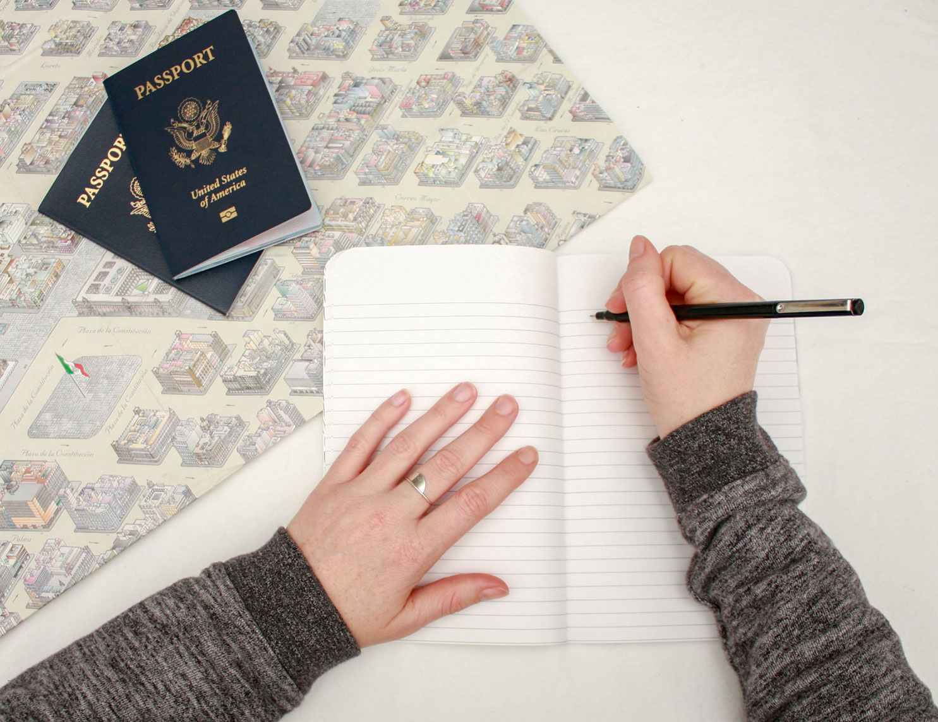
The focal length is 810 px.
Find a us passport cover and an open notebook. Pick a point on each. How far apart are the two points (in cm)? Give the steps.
Us passport cover: pixel (207, 143), depth ~ 49.1 cm
Open notebook: pixel (568, 414), depth ~ 46.3 cm
Difference across the image ~ 27.0 cm
Depth difference = 49.1 - 46.3 = 2.8 cm
Straight-line distance = sqrt(difference across the image**2 + depth difference**2) = sqrt(27.0**2 + 2.8**2) = 27.1 cm
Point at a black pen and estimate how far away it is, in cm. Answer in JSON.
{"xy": [759, 309], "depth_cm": 39.5}
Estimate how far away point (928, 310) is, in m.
0.493
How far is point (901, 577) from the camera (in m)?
0.461
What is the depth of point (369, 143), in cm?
51.3
